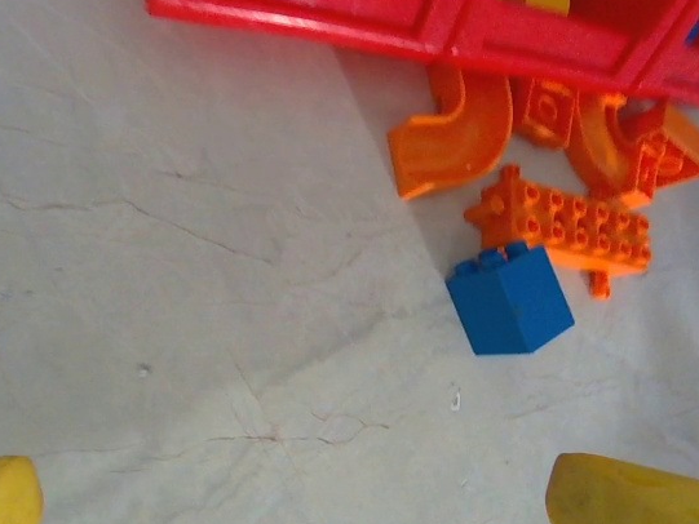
Operator: Would shifting the gripper to the left, as the camera sees it, shrink its sideways misalignment with the stray blue lego at (x=511, y=300)?
Robot: No
Operator: If the camera wanted to lean toward the orange legos, which way would it lean, left or right?
Robot: Right
